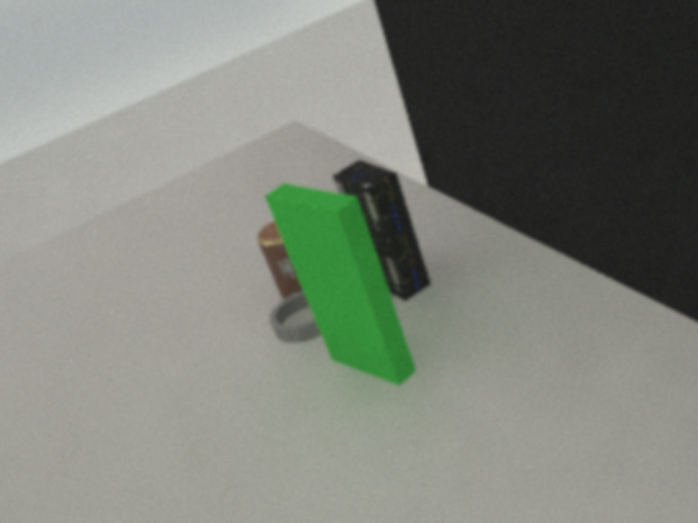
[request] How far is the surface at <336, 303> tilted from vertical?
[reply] 0°
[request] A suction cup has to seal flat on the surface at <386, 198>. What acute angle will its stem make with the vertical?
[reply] 90°
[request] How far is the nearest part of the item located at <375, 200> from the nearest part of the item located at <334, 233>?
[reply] 0.110 m
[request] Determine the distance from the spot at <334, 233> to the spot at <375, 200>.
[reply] 0.186 m
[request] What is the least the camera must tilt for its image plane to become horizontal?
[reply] 61°
